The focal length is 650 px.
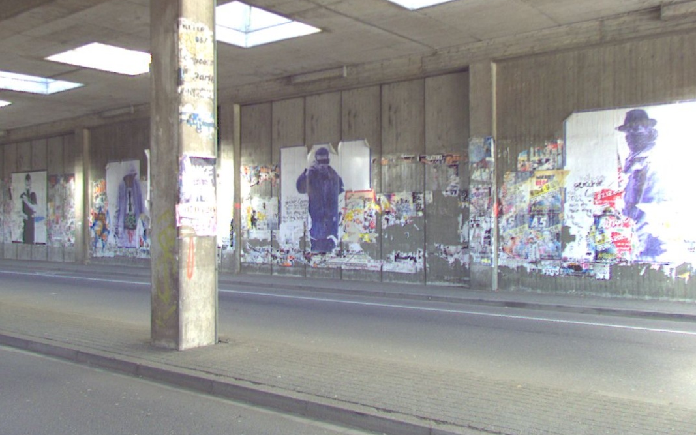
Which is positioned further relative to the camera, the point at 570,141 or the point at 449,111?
the point at 449,111

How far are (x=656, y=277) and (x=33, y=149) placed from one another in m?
20.9

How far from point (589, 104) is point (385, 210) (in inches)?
184

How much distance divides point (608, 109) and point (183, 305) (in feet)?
29.6

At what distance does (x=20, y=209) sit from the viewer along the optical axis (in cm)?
2383

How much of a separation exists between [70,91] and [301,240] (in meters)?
7.35

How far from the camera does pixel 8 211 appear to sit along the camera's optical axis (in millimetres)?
24430

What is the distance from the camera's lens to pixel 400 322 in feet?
31.4

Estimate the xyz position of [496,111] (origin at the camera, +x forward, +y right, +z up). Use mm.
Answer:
(13329, 2911, 2054)

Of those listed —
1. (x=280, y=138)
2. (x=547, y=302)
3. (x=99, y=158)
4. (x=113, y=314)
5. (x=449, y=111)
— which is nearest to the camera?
(x=113, y=314)

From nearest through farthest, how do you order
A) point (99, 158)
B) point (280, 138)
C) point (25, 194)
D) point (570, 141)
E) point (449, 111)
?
1. point (570, 141)
2. point (449, 111)
3. point (280, 138)
4. point (99, 158)
5. point (25, 194)

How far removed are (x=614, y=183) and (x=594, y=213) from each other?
61 centimetres

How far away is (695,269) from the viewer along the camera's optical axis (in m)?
11.6

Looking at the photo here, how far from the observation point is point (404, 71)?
1430 centimetres

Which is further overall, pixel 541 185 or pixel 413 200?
pixel 413 200

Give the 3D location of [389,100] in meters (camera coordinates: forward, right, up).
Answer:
(14.81, 0.90, 2.55)

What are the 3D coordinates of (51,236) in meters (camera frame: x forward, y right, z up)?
(22.58, -10.78, -0.67)

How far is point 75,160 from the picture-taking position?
2132 cm

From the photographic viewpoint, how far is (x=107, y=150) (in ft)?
67.8

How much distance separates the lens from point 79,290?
1407 centimetres

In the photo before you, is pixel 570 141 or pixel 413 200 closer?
pixel 570 141

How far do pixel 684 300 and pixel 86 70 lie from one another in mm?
12748

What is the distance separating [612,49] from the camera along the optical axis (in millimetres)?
12291
